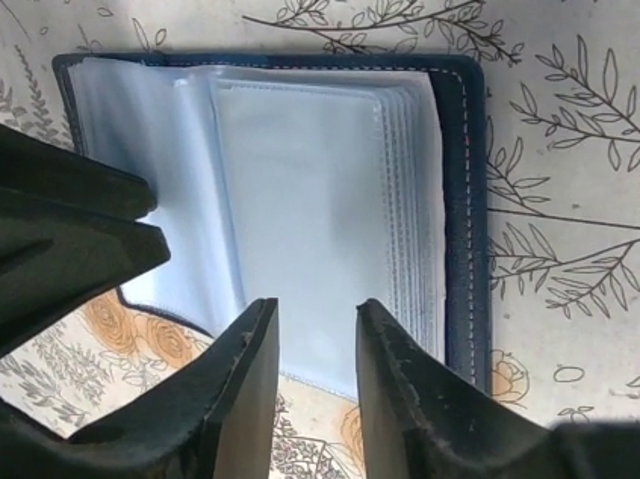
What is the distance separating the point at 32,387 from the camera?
0.387 metres

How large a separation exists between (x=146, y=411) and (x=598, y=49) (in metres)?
0.108

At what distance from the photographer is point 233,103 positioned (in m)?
0.185

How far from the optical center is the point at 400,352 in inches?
4.20

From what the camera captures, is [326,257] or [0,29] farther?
[0,29]

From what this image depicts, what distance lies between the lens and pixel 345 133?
0.166m

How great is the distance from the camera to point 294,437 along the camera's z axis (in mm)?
247

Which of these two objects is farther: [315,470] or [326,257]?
[315,470]

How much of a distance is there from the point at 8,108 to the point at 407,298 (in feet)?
0.634

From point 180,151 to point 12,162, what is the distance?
0.053 meters

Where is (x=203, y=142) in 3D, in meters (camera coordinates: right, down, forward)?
(-0.035, -0.029, 0.198)

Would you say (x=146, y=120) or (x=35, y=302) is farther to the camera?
(x=146, y=120)

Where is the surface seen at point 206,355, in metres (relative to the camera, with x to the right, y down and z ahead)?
(-0.018, 0.019, 0.107)

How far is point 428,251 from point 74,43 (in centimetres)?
14.6

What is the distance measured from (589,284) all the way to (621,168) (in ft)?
0.097

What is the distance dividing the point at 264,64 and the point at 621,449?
0.162m

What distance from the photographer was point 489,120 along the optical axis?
149 mm

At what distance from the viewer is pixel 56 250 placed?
18.4 cm

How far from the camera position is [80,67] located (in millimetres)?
225

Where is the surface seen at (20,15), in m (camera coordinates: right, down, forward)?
(-0.111, -0.083, 0.239)

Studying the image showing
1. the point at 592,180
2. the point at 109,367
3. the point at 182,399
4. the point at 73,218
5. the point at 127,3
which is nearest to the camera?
the point at 182,399

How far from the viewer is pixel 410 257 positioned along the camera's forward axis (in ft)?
0.565

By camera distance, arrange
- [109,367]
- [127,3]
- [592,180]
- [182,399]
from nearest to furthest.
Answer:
[182,399], [592,180], [127,3], [109,367]
